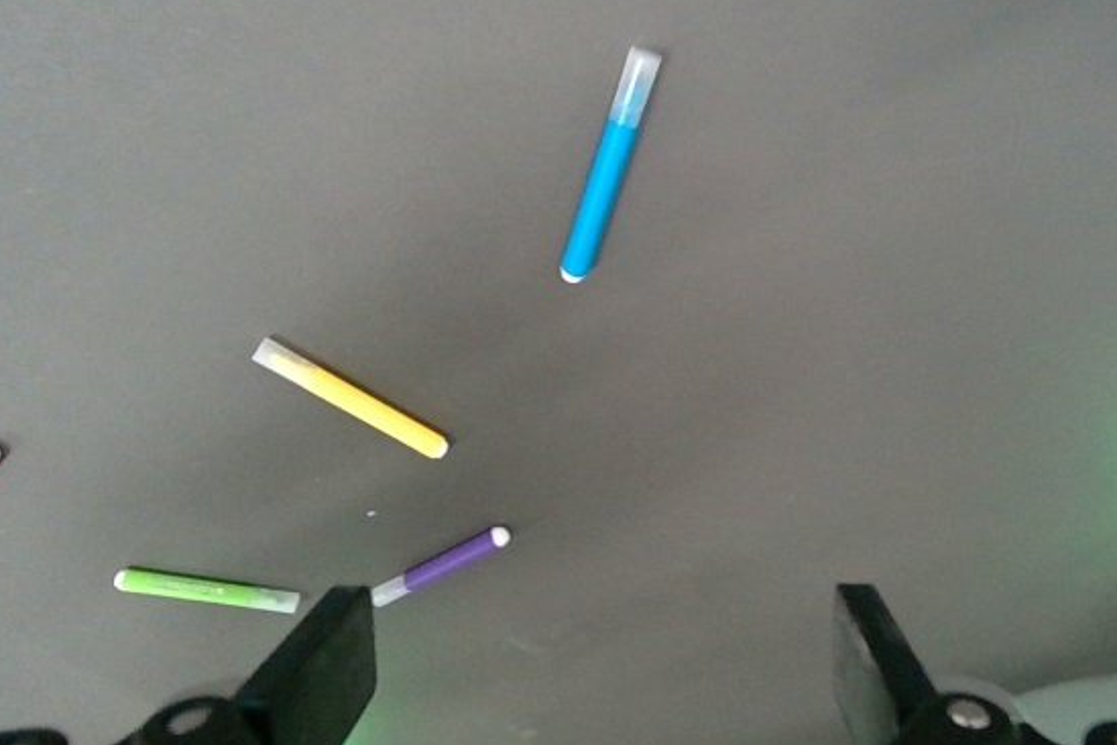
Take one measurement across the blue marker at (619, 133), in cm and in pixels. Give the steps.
True span: about 13.2 cm
Edges: (572, 281), (646, 52)
Span in pixels = sqrt((646 - 572)^2 + (281 - 52)^2) = 241 px
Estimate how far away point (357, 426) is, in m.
0.52
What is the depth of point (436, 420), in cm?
51.8
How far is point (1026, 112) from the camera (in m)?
0.40
